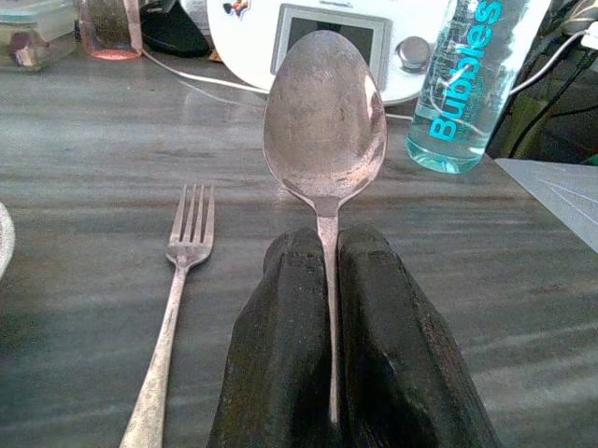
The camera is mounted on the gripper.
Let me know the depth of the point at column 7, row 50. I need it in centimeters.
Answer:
38.5 centimeters
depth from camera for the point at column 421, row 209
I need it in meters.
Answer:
0.274 meters
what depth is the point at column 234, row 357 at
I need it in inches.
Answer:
2.5 inches
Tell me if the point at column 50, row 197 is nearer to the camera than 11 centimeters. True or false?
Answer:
False
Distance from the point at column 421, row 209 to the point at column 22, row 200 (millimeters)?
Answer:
257 millimeters
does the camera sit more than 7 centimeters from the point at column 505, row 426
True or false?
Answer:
True
